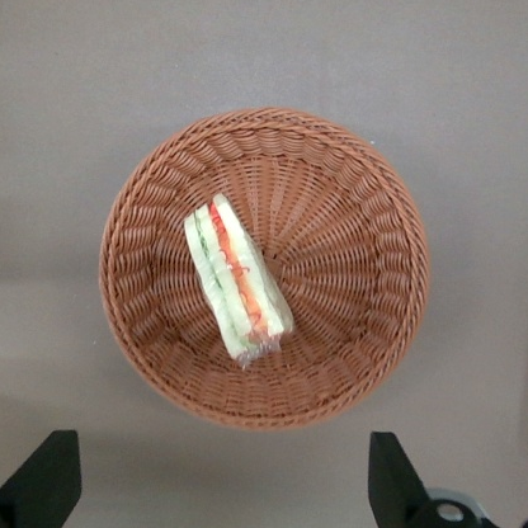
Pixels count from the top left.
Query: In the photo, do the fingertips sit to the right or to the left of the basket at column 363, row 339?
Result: left
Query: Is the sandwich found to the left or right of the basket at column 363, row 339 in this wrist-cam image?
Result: left
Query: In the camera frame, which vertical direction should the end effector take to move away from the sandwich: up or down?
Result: down
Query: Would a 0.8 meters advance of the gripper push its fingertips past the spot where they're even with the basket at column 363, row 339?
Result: yes
